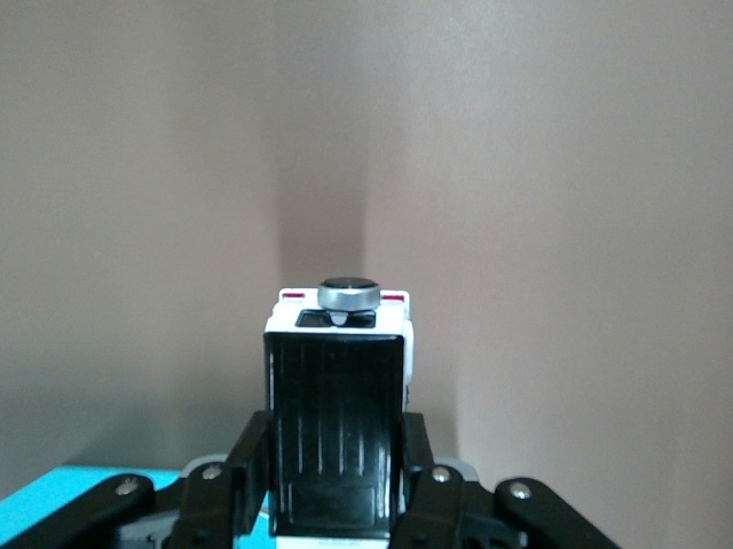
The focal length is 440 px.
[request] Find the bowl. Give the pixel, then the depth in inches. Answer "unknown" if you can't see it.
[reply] unknown
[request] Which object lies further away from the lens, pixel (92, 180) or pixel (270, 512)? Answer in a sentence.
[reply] It would be pixel (92, 180).
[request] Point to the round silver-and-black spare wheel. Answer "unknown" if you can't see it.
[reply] (349, 293)
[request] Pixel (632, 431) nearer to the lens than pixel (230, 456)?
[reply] no
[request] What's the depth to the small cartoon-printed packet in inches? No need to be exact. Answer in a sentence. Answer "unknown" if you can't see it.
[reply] unknown
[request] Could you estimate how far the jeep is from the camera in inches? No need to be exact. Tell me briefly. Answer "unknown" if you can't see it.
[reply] About 6 inches.
